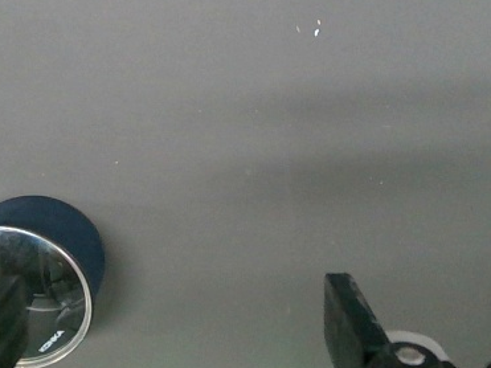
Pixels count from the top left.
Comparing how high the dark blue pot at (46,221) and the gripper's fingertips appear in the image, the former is higher.
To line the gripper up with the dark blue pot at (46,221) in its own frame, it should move 16 cm to the left and 8 cm down.
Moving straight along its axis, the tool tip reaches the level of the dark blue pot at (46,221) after 37 cm.
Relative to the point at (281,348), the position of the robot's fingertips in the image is higher.
